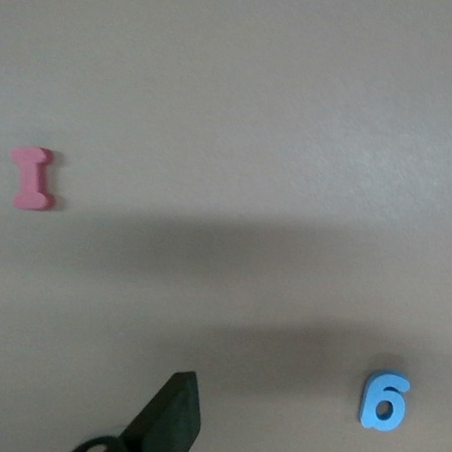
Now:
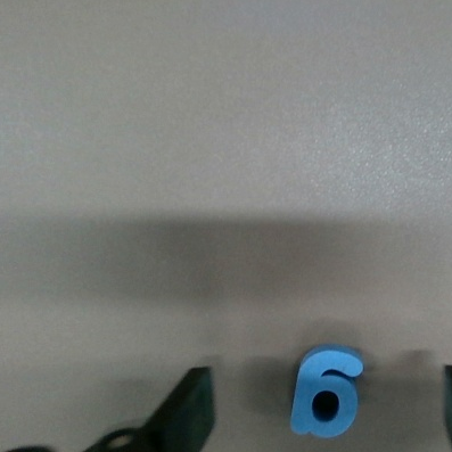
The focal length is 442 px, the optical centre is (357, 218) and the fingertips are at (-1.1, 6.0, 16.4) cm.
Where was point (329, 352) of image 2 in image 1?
[388, 375]
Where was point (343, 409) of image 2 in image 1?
[395, 412]
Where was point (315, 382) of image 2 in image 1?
[378, 394]
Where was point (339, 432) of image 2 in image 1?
[391, 427]
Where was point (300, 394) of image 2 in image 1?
[369, 401]
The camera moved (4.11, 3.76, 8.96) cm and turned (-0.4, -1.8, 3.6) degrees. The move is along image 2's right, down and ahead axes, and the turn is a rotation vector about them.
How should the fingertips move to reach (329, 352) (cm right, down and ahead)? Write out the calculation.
In image 1: (388, 375)
Lens distortion: small
With the camera's turn undone = (388, 375) rotated by (0.4, 1.8, -3.6) degrees = (412, 369)
Parallax in x = 412 - 329 = 83 px
Pixels from centre = 412 - 357 = 55 px
Depth = (focal length × move right - pixels from centre × move ahead) / parallax = (442 × 4.11 - 55 × 8.96) / 83 = (1816.62 - 492.8) / 83 = 1323.82 / 83 = 15.9 cm
Right of the camera = (x - centre x) × depth / focal length = (329 - 357) × 15.9 / 442 = -1.0 cm
Down from the camera = (y - centre y) × depth / focal length = (352 - 218) × 15.9 / 442 = 4.8 cm
Offset = (right, down, depth) - fingertips = (-1.0, 4.8, 15.9) - (-1.1, 6.0, 16.4) = (0.1, -1.2, -0.5) cm
If I closed now, would that point be between the fingertips? maybe
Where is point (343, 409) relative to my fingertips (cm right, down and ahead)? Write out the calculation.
In image 1: (395, 412)
Lens distortion: small
With the camera's turn undone = (395, 412) rotated by (0.4, 1.8, -3.6) degrees = (421, 406)
Parallax in x = 421 - 343 = 78 px
Pixels from centre = 421 - 357 = 64 px
Depth = (focal length × move right - pixels from centre × move ahead) / parallax = (442 × 4.11 - 64 × 8.96) / 78 = (1816.62 - 573.44) / 78 = 1243.18 / 78 = 15.9 cm
Right of the camera = (x - centre x) × depth / focal length = (343 - 357) × 15.9 / 442 = -0.5 cm
Down from the camera = (y - centre y) × depth / focal length = (409 - 218) × 15.9 / 442 = 6.9 cm
Offset = (right, down, depth) - fingertips = (-0.5, 6.9, 15.9) - (-1.1, 6.0, 16.4) = (0.6, 0.9, -0.5) cm
If I closed now, would that point be between the fingertips? yes
